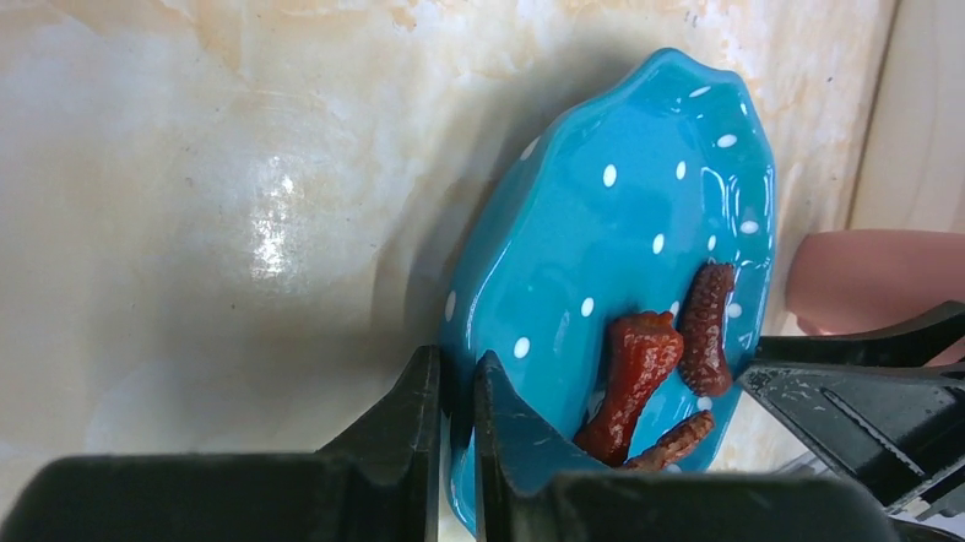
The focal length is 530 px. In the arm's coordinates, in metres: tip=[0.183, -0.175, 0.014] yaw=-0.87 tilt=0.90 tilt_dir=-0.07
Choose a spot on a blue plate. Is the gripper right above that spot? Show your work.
Blue plate: at (632, 199)
Going straight down, the gripper lands at: (433, 353)
Offset right in the image ≈ 0.080 m
Offset up in the image ≈ 0.041 m
Image right, in the arm's axes = (cos(yaw), sin(yaw)) = (cos(-0.87), sin(-0.87)) = (0.645, -0.764)
Image up, in the arm's axes = (-sin(yaw), cos(yaw)) = (0.764, 0.645)
Move = offset right × image right + offset up × image up = 0.080 × (0.645, -0.764) + 0.041 × (0.764, 0.645) = (0.083, -0.035) m
New position = tip + move = (0.183, -0.175) + (0.083, -0.035) = (0.266, -0.210) m
Length of the move = √(0.083² + (-0.035)²) = 0.090 m
Lined up (within 0.02 m)? 0.090 ≥ 0.02, so no
